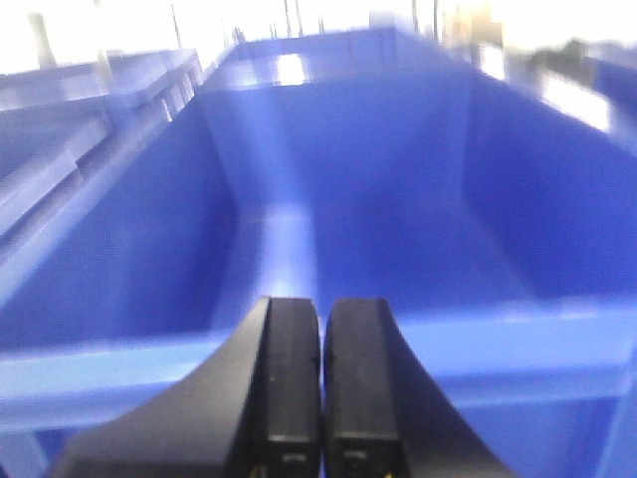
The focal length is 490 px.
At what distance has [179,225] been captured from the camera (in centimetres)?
43.7

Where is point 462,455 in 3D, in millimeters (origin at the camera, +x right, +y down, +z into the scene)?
(21, 32, 67)

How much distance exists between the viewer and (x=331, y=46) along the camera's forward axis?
3.084 feet

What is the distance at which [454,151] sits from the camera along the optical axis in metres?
0.588

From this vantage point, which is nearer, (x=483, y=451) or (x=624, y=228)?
(x=483, y=451)

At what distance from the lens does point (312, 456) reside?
7.9 cm

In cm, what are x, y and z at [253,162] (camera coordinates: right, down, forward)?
(-6.4, -6.5, 59.7)

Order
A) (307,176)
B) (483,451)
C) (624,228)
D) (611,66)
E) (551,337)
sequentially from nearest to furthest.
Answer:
(483,451) → (551,337) → (624,228) → (611,66) → (307,176)

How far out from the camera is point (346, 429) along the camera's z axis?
0.247ft

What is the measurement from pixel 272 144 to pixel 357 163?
4.17 inches

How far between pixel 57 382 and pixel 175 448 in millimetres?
114

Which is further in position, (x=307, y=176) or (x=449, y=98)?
(x=307, y=176)

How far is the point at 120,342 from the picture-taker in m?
0.304

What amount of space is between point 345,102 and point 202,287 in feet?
0.869

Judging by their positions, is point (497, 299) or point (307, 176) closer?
point (497, 299)

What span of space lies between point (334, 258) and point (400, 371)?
43.0 cm

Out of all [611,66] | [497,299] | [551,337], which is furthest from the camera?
[611,66]

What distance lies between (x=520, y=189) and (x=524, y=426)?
0.329m

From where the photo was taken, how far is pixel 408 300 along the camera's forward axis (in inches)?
17.58

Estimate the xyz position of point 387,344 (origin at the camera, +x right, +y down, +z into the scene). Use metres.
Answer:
(0.017, 0.026, 0.101)

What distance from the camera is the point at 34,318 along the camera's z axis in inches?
8.74

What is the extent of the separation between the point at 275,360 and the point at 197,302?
37.2 centimetres

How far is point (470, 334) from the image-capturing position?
0.170 meters
